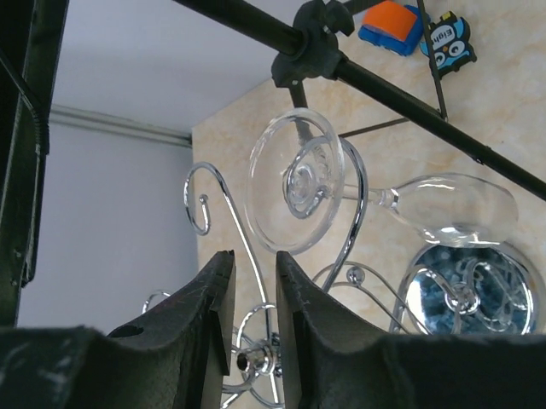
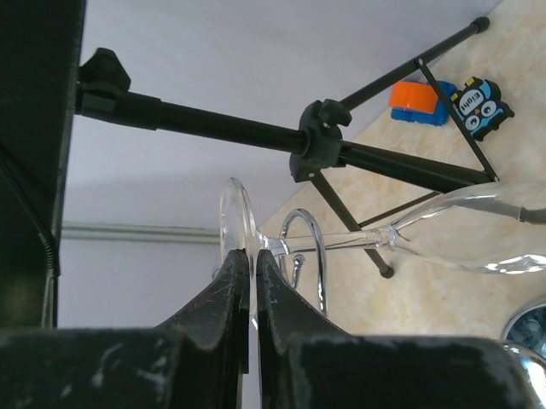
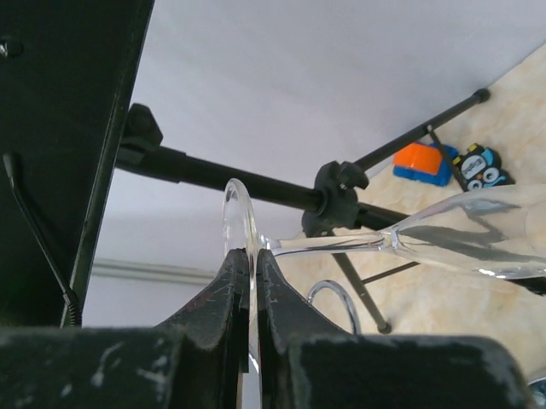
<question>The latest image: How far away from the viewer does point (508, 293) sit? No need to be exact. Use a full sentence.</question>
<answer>Relative to the camera, point (508, 293) sits at a depth of 421 mm.</answer>
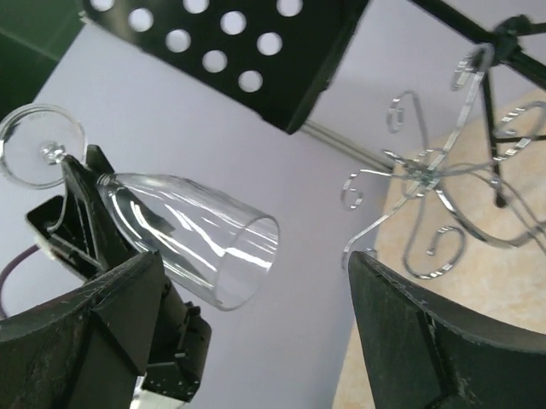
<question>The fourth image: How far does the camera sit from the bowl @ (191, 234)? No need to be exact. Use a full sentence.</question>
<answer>Seen from the camera, the bowl @ (191, 234) lies at a depth of 268 mm.</answer>
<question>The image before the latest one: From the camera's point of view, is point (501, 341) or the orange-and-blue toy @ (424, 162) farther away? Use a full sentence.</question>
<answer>Between point (501, 341) and the orange-and-blue toy @ (424, 162), the one that lies farther from the camera is the orange-and-blue toy @ (424, 162).</answer>
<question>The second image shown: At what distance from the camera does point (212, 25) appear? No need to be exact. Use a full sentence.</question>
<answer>Looking through the camera, point (212, 25) is about 426 mm away.</answer>
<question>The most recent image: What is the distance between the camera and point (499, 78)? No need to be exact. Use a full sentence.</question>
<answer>Point (499, 78) lies at roughly 727 mm from the camera.</answer>
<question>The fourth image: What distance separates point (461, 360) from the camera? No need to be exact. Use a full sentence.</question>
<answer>Seen from the camera, point (461, 360) lies at a depth of 66 mm.</answer>
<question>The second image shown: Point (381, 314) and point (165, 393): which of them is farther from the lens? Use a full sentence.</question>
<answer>Of point (381, 314) and point (165, 393), the more remote from the camera is point (381, 314).</answer>
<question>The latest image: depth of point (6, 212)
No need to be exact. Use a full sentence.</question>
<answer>The depth at point (6, 212) is 776 mm.</answer>
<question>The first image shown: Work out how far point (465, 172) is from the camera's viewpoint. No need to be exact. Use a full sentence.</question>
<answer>The image puts point (465, 172) at a depth of 442 mm.</answer>
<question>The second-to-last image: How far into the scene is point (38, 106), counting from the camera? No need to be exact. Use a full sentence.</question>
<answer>The camera sees point (38, 106) at a depth of 170 mm.</answer>
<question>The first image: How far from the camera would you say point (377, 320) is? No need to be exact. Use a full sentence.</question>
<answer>The depth at point (377, 320) is 512 mm.</answer>
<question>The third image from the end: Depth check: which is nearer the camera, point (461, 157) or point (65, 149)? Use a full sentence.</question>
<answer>Out of point (461, 157) and point (65, 149), closest to the camera is point (65, 149).</answer>
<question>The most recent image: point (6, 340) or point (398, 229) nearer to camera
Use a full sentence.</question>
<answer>Of point (6, 340) and point (398, 229), the lower depth value goes to point (6, 340).</answer>
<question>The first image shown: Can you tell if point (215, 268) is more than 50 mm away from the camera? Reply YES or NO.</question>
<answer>YES</answer>
